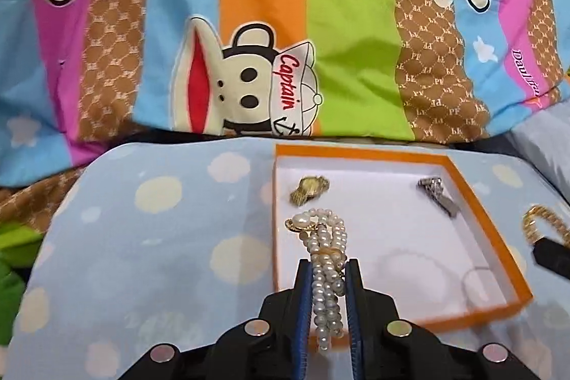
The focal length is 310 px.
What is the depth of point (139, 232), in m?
0.243
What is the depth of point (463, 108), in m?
0.452
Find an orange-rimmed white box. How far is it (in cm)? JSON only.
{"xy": [491, 233], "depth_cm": 27.4}
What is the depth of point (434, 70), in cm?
47.6
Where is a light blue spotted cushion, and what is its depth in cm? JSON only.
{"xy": [150, 263], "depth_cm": 22.2}
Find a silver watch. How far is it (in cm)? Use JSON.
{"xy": [440, 195], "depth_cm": 33.2}
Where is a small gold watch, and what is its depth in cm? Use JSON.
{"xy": [309, 188], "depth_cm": 30.2}
